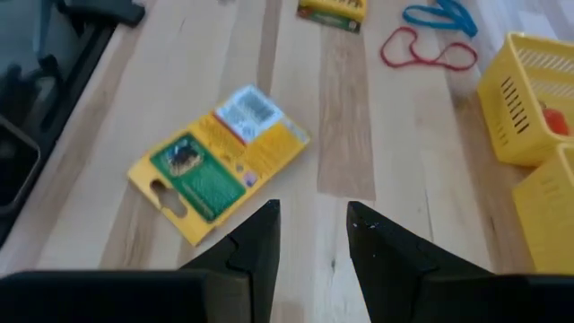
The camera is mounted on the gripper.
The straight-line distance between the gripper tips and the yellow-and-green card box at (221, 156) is 11.1 centimeters.
